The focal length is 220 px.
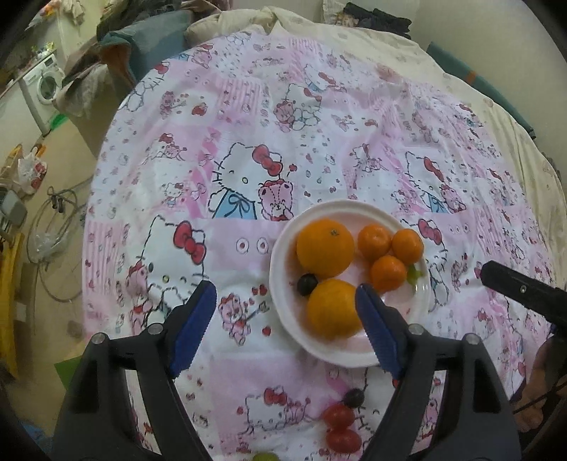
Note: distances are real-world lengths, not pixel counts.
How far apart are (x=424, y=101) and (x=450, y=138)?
6.87 inches

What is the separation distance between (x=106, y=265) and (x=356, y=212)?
334 mm

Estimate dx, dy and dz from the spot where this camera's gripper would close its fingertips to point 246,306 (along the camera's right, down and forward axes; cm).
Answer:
(-3.8, 4.5, 7.8)

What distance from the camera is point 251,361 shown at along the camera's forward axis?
177 mm

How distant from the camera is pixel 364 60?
60.2 centimetres

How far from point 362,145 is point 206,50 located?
0.38 m

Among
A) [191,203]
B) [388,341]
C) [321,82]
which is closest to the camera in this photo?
[388,341]

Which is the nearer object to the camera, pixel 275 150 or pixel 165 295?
pixel 165 295

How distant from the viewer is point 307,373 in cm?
18.5

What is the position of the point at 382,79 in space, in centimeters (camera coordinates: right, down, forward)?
(30.4, -46.1, 51.4)

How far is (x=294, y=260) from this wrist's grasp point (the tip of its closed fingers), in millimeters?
104

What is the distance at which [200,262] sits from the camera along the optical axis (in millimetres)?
217

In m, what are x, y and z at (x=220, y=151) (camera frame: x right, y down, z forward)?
(-0.092, -0.110, 0.294)

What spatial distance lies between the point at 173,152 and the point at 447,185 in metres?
0.47

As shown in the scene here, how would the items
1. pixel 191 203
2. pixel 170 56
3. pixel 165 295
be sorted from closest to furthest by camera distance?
pixel 165 295, pixel 191 203, pixel 170 56

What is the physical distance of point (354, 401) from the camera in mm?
168

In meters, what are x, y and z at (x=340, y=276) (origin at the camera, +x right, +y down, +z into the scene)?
(0.065, 0.056, 0.245)

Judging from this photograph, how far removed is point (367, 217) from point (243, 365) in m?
0.23

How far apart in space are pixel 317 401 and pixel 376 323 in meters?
0.16

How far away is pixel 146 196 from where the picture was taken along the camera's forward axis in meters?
0.23

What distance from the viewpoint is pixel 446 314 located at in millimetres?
219

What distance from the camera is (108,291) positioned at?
196mm

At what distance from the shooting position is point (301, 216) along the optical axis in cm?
25.0

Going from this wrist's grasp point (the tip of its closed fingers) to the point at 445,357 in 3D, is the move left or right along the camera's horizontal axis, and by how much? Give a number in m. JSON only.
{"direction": "right", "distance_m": 0.056}

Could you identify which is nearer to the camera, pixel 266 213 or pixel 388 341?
pixel 388 341

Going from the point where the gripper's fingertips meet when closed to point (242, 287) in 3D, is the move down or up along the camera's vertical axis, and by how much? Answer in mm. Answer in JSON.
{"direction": "down", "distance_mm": 28}

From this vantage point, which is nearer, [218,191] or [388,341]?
[388,341]
